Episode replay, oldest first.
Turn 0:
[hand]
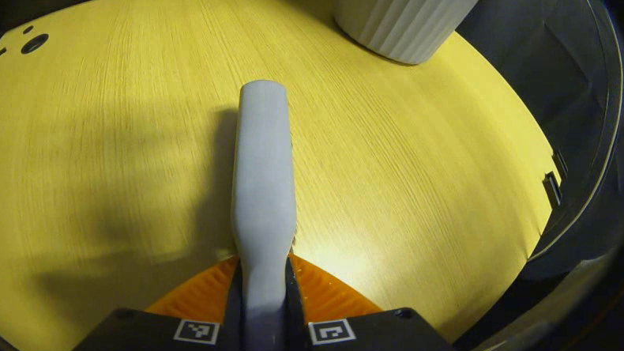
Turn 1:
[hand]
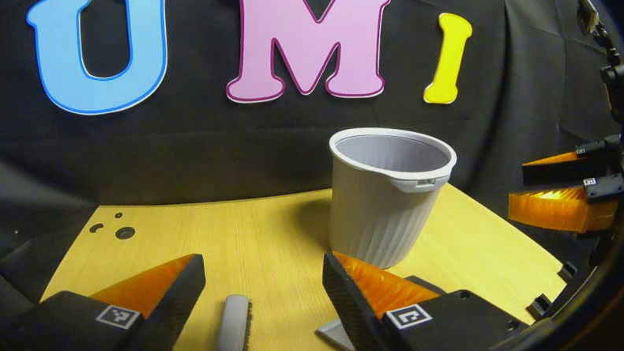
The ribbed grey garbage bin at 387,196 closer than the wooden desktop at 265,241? yes
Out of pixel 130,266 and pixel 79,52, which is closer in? pixel 79,52
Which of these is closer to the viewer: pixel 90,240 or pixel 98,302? pixel 98,302
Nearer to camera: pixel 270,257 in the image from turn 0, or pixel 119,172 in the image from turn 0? pixel 270,257 in the image from turn 0
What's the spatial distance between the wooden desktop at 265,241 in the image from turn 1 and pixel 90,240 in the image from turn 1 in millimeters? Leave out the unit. 422
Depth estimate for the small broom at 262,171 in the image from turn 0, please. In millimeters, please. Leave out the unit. 130
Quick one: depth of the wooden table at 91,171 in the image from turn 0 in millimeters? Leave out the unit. 144
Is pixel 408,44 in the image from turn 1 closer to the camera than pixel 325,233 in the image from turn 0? no
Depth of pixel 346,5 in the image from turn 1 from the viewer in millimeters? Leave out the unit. 373
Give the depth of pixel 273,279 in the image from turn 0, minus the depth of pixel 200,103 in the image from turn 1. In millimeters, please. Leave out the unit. -301
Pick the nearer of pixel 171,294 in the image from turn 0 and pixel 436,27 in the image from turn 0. pixel 171,294 in the image from turn 0
